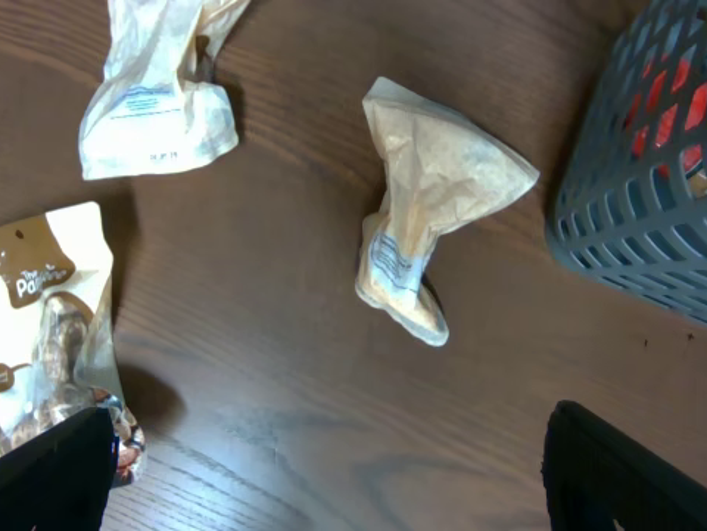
How much left-right adjustment before the fingers are lined up with the tan packet @ (461, 176)?

Right 13cm.

how far forward must the claw go to be level with the tan packet @ (461, 176)

~30cm.

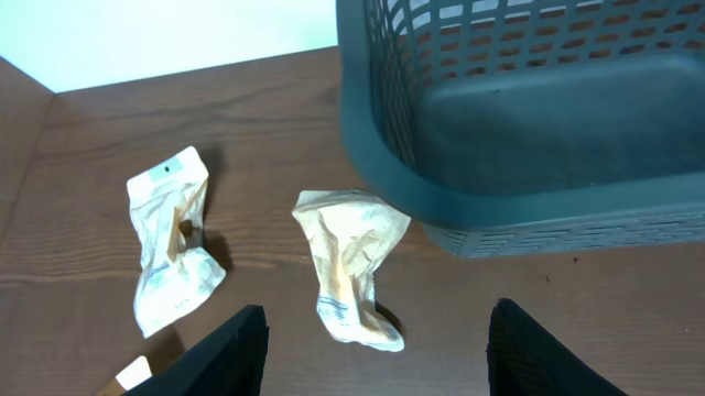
How much left-right adjustment before the fingers are lined up with the white pouch @ (182, 275)?

Left 20cm.

how far forward must the claw go to be level with the white pouch @ (182, 275)

~26cm.

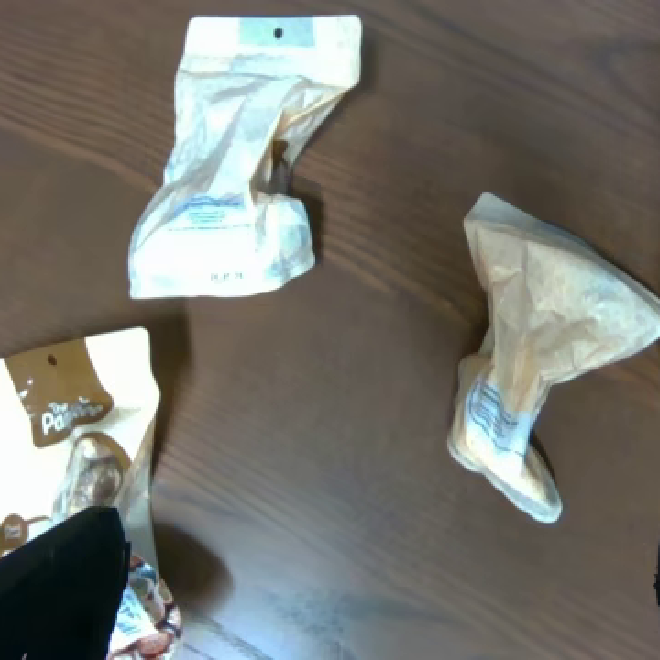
How much left-right adjustment before the fingers are lined up with the cream packet @ (576, 318)?

Right 14cm.

how far forward must the claw go to be level with the tan packet @ (59, 402)

~26cm.

